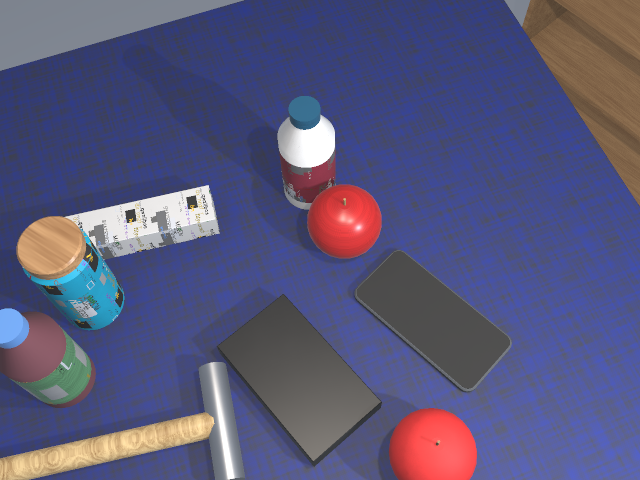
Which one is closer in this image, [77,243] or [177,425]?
[77,243]

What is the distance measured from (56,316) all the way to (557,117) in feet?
1.961

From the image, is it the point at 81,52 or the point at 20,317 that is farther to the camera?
the point at 81,52

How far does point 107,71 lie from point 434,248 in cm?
45.4

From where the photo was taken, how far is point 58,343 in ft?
2.084

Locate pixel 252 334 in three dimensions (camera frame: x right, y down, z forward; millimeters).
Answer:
(-66, 92, 721)

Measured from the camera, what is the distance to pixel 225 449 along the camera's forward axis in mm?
669

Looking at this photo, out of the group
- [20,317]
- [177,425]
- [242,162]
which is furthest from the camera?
[242,162]

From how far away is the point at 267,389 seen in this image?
696 mm

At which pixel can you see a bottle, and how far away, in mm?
(44, 358), 624 mm

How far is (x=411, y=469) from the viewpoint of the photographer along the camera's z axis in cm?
62.5

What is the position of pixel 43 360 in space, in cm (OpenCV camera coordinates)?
(-23.4, 10.2, 62.4)

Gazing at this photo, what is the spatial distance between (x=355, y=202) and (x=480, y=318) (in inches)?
6.73

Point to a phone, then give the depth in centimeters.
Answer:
[433,320], 73.9 centimeters

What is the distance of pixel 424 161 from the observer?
0.834 m

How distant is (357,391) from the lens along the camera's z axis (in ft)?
2.273

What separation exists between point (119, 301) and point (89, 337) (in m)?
0.049

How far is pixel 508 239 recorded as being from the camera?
0.787 m

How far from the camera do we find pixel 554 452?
0.687m
